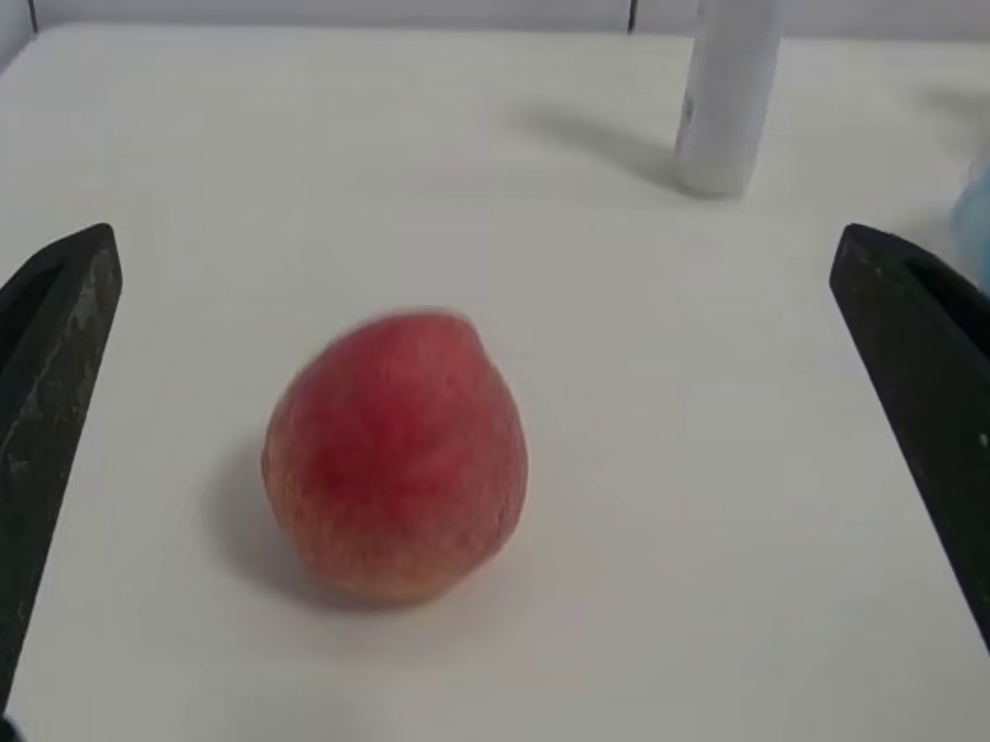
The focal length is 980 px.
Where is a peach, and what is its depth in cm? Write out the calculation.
Pixel: (391, 455)
Endpoints: (331, 343), (461, 578)
Size in pixels = √((461 - 331)² + (578 - 343)²) = 269 px
Actual size ≈ 7.0 cm
Distance from the camera = focal length · actual size / size in pixels = 980 · 7.0 / 269 = 25.5 cm
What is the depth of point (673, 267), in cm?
41.9
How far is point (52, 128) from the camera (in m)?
0.531
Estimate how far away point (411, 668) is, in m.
0.258
